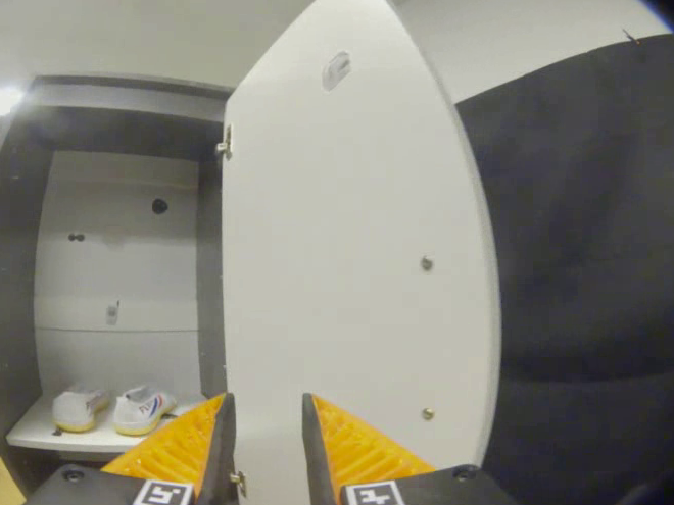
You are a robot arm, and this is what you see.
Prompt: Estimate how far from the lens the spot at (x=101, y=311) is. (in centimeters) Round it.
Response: 52 cm

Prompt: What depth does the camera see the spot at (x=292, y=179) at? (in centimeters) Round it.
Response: 32 cm

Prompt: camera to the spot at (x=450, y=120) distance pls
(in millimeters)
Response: 184 mm

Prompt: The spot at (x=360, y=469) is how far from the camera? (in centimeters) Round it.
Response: 8 cm

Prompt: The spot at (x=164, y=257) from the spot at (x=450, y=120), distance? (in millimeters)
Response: 624 mm

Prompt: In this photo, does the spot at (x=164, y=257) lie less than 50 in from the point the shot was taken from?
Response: yep

